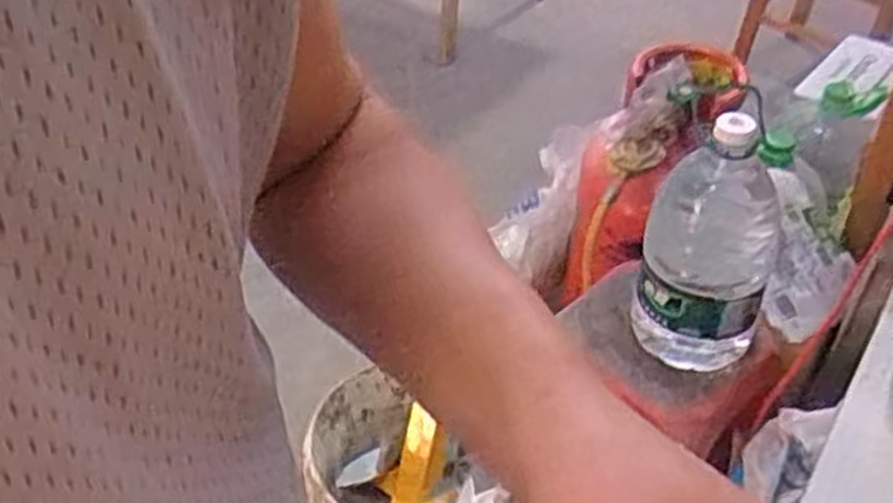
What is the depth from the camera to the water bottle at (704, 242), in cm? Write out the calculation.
Edge pixels: (736, 111), (685, 370)
Actual span across the line of sight ≈ 34.2 cm
Span in the image = √((736 - 685)² + (370 - 111)²) = 264 px
Focal length ≈ 950 px
Distance from the camera = focal length × actual span / span in the image = 950 × 34.2 / 264 = 123.1 cm
